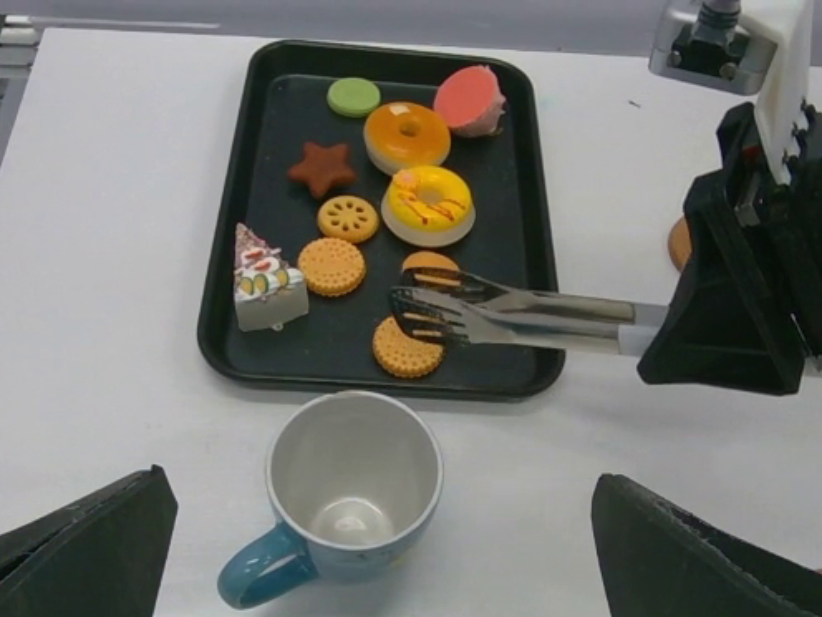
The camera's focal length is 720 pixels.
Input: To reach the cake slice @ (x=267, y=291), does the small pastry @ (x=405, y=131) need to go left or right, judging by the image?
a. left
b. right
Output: a. left
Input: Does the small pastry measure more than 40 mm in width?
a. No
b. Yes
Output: b. Yes
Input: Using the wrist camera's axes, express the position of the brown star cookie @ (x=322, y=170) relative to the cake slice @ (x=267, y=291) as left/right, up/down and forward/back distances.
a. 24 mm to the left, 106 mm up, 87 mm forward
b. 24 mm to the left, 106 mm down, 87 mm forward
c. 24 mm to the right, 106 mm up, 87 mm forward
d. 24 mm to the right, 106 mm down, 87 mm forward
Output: c. 24 mm to the right, 106 mm up, 87 mm forward
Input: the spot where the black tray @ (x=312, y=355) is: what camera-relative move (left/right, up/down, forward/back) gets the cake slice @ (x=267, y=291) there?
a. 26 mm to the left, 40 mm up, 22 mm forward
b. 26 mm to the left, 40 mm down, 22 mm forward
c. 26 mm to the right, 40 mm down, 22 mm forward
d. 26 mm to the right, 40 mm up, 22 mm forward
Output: c. 26 mm to the right, 40 mm down, 22 mm forward
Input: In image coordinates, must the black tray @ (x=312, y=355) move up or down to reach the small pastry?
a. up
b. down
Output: a. up
